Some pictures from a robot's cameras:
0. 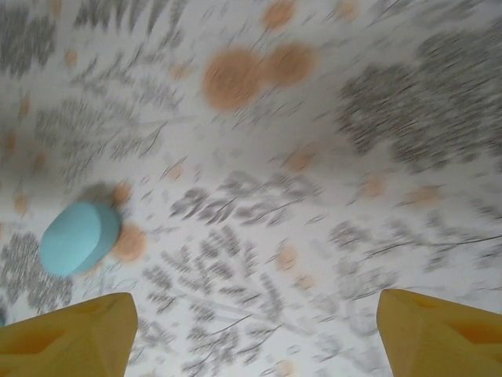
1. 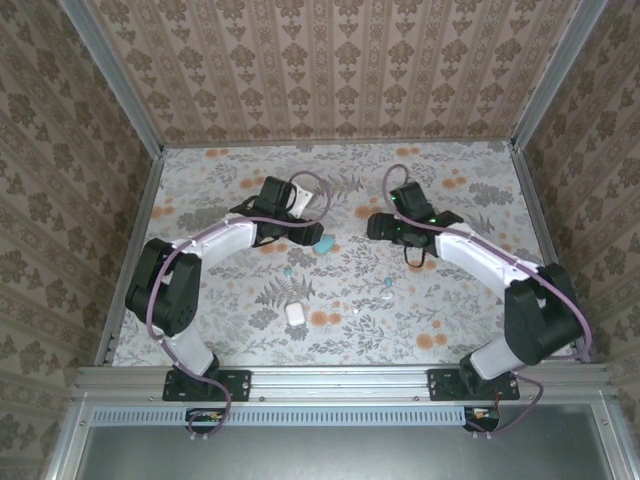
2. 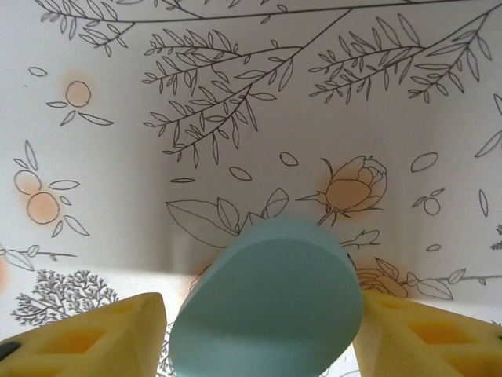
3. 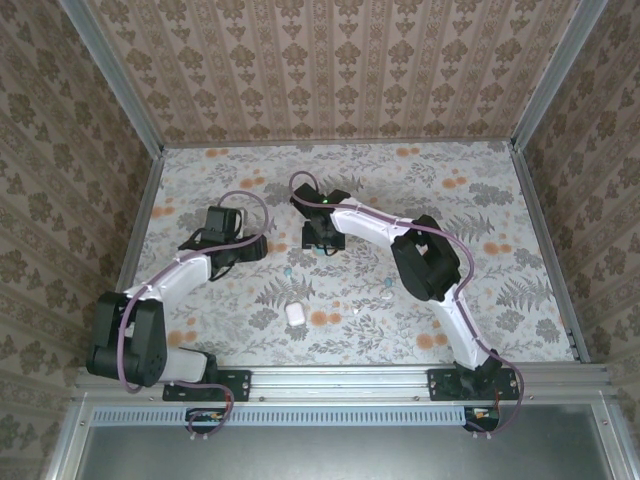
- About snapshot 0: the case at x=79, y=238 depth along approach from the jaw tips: 11 centimetres
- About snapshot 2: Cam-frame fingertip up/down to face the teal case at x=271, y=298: up
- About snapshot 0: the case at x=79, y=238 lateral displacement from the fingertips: left: 12 centimetres
